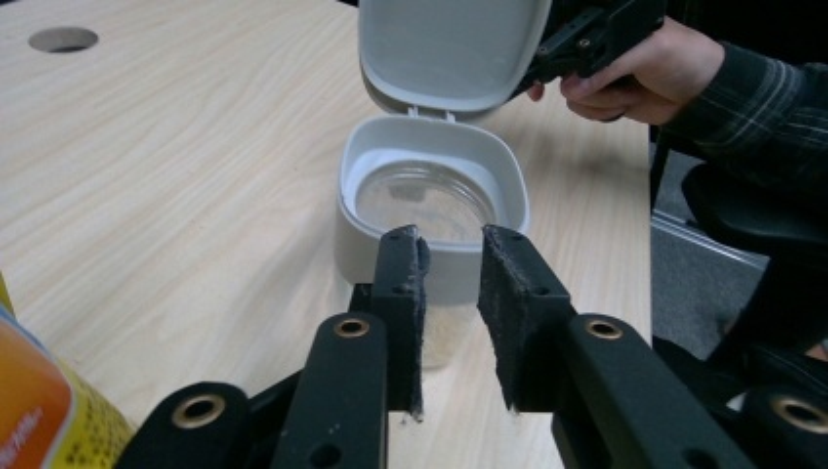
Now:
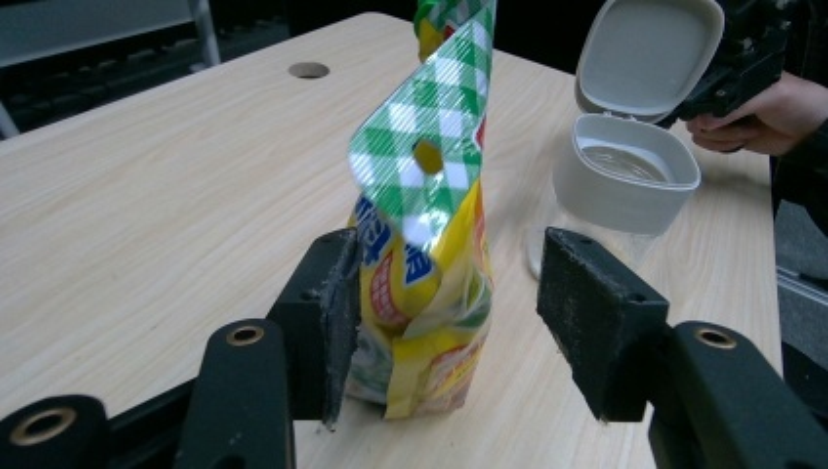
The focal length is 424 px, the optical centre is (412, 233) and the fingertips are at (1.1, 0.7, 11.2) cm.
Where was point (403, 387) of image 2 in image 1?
out of view
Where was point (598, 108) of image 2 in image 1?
[399, 103]
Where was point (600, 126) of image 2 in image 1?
[402, 132]
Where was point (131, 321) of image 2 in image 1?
out of view
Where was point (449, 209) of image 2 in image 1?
out of view
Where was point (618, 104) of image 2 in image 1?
[427, 95]
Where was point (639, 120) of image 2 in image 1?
[458, 118]
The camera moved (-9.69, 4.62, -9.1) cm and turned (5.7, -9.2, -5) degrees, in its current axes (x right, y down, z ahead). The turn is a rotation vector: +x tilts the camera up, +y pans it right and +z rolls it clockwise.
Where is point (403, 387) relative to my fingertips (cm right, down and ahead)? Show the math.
Same point in image 1: out of view, so can't triangulate
Depth by eye: about 17.3 cm
Right of the camera = (x - centre x) * depth / focal length = (403 - 412) * 17.3 / 424 = -0.4 cm
Down from the camera = (y - centre y) * depth / focal length = (387 - 233) * 17.3 / 424 = 6.3 cm
Offset = (right, down, depth) - fingertips = (-0.4, 6.3, 17.3) - (1.1, 0.7, 11.2) = (-1.5, 5.6, 6.1) cm
Between the fingers? no
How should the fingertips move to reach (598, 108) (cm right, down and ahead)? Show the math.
Same point in image 1: (399, 103)
Lens distortion: small
Corrected for the turn = (399, 103) rotated by (-5.7, 9.2, 5) degrees = (476, 149)
Shift in x = 476 - 598 = -122 px
Pixels from centre = 476 - 412 = 64 px
Depth = (focal length * move right - pixels from centre * move ahead) / shift = (424 * (-9.69) - 64 * (-9.1)) / (-122) = (-4108.56 - (-582.4)) / (-122) = -3526.16 / (-122) = 28.9 cm
Right of the camera = (x - centre x) * depth / focal length = (598 - 412) * 28.9 / 424 = 12.7 cm
Down from the camera = (y - centre y) * depth / focal length = (108 - 233) * 28.9 / 424 = -8.5 cm
Offset = (right, down, depth) - fingertips = (12.7, -8.5, 28.9) - (1.1, 0.7, 11.2) = (11.6, -9.2, 17.7) cm
Between the fingers? no
